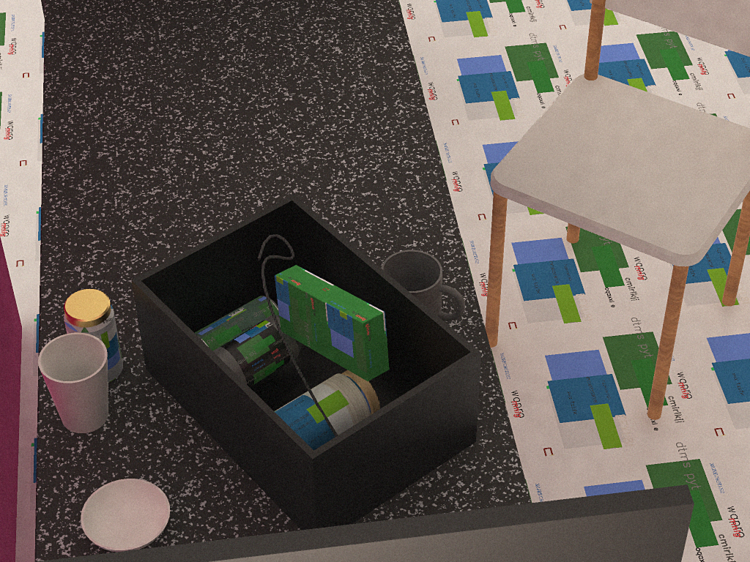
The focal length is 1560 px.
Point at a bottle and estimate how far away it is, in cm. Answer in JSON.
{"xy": [258, 351], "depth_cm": 201.8}
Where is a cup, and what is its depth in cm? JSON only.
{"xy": [71, 365], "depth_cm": 203.7}
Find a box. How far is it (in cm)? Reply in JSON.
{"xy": [332, 322], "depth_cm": 192.8}
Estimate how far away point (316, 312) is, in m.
1.949
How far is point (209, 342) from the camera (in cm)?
205.9
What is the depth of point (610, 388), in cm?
322.4
